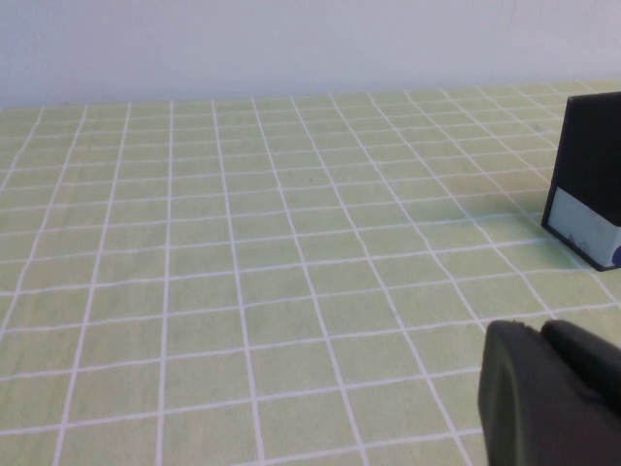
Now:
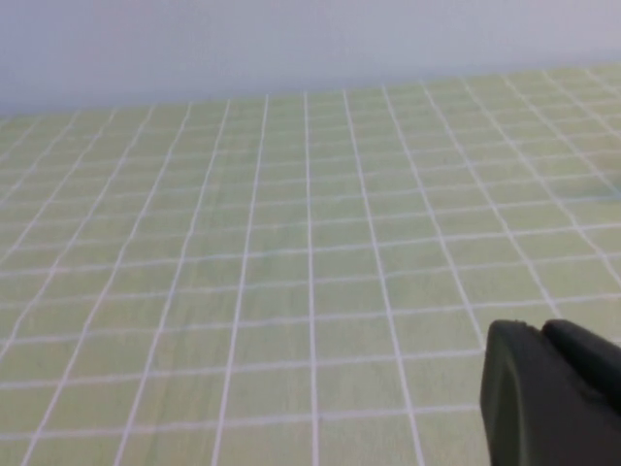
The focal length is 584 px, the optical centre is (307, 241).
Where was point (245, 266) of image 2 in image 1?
[91, 299]
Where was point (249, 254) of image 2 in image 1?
[97, 285]
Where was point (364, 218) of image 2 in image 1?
[226, 243]
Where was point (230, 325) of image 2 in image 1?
[68, 371]
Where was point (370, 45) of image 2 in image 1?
[238, 56]
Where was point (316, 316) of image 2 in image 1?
[168, 356]
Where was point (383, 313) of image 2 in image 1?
[241, 349]
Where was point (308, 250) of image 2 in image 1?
[164, 279]
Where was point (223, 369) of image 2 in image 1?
[56, 426]
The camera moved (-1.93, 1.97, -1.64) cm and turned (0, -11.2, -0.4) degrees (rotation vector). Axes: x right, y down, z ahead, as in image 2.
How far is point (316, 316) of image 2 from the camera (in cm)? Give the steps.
In image 1: (168, 356)
Lens distortion: small
Without the rotation = (168, 356) rotated by (0, 11.2, 0.4) degrees = (284, 352)
Disparity in y = 352 - 316 = 36 px
Pixels from centre = 352 - 241 = 111 px
Depth = (focal length * move down - pixels from centre * move ahead) / disparity = (584 * 1.97 - 111 * (-1.64)) / 36 = (1150.48 - (-182.04)) / 36 = 1332.52 / 36 = 37.0 cm
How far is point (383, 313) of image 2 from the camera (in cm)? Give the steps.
In image 1: (241, 349)
Lens distortion: small
Without the rotation = (241, 349) rotated by (0, 11.2, 0.4) degrees = (355, 349)
Disparity in y = 349 - 313 = 36 px
Pixels from centre = 349 - 241 = 108 px
Depth = (focal length * move down - pixels from centre * move ahead) / disparity = (584 * 1.97 - 108 * (-1.64)) / 36 = (1150.48 - (-177.12)) / 36 = 1327.6 / 36 = 36.9 cm
